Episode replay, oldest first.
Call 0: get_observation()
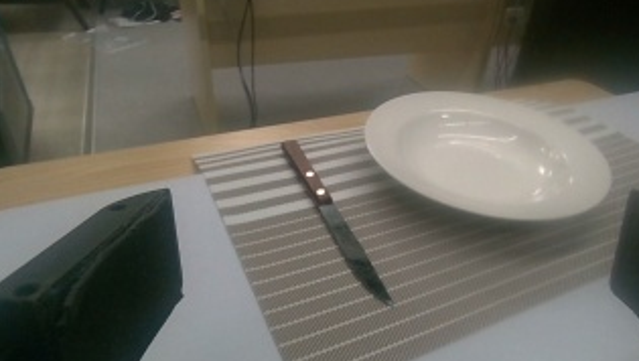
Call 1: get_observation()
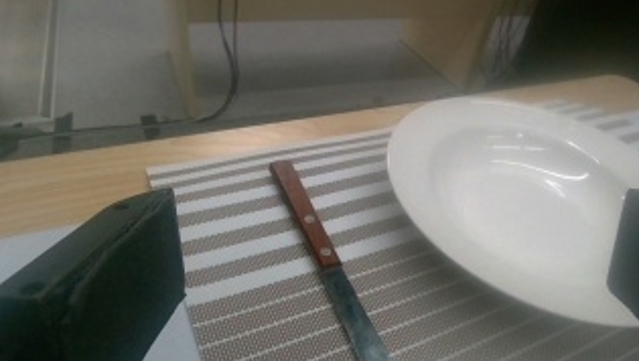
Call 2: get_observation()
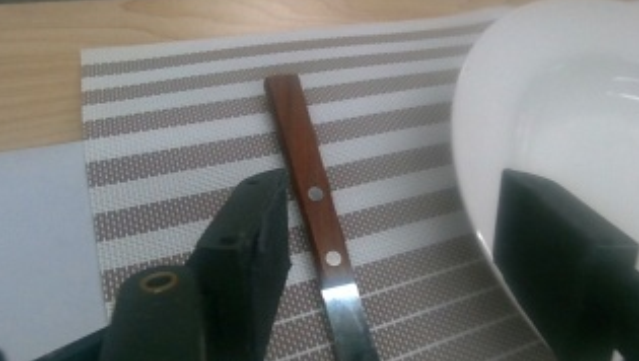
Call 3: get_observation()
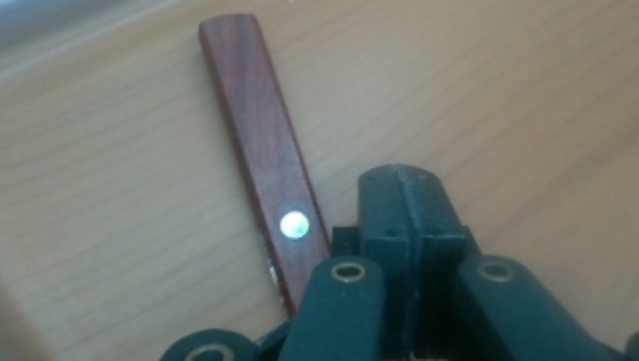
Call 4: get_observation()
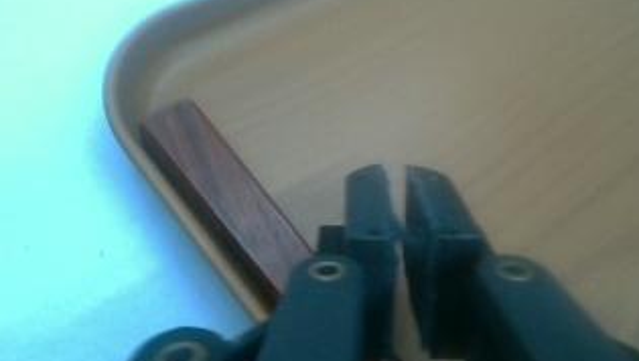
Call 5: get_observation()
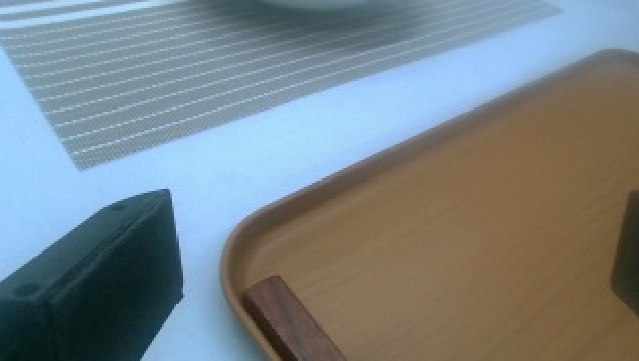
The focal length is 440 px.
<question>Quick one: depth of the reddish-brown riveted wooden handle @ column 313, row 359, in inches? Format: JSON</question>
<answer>{"result_in": 5.5}</answer>
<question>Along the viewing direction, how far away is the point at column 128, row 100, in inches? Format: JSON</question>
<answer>{"result_in": 10.0}</answer>
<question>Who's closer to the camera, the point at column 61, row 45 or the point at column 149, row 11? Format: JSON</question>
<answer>{"result": "point at column 61, row 45"}</answer>
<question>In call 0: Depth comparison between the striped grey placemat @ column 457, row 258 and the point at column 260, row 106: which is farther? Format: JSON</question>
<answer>{"result": "point at column 260, row 106"}</answer>
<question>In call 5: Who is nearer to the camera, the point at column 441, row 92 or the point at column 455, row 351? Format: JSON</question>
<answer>{"result": "point at column 455, row 351"}</answer>
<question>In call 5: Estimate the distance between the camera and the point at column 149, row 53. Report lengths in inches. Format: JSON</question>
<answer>{"result_in": 11.5}</answer>
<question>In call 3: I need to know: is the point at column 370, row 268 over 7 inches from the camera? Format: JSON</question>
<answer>{"result": false}</answer>
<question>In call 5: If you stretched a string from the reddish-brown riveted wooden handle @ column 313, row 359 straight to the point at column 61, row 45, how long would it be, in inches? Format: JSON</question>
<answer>{"result_in": 10.2}</answer>
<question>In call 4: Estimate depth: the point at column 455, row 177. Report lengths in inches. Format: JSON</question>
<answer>{"result_in": 5.3}</answer>
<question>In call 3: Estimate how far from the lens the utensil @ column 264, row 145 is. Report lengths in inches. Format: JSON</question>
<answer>{"result_in": 3.9}</answer>
